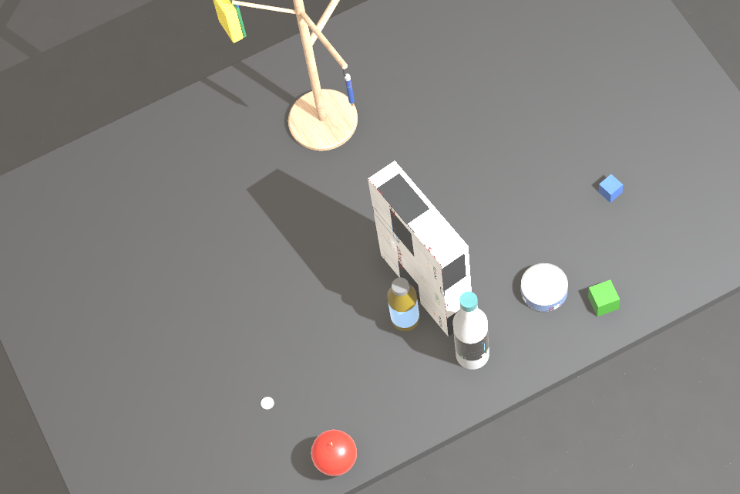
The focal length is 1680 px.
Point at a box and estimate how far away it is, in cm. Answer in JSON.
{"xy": [420, 244], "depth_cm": 281.9}
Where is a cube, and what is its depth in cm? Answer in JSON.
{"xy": [603, 298], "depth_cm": 300.6}
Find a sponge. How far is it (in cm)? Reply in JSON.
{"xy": [230, 19], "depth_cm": 294.1}
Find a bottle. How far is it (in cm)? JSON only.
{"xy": [403, 305], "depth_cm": 296.5}
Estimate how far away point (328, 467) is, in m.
2.89
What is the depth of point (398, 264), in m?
3.05
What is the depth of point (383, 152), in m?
3.23
